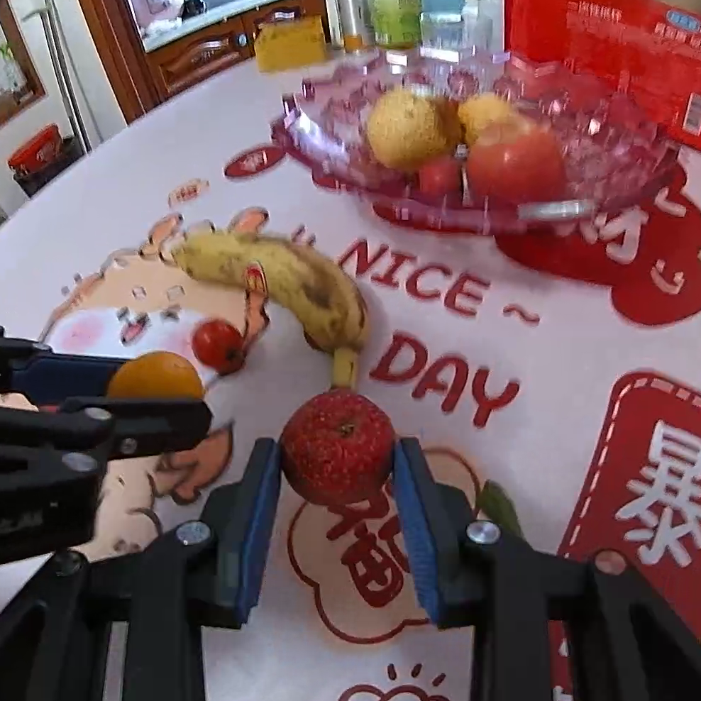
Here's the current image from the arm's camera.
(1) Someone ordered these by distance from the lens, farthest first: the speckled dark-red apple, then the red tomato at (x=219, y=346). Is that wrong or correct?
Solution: wrong
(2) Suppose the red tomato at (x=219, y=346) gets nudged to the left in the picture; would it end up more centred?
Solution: no
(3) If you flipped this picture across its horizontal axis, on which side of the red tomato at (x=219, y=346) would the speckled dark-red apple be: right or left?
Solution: right
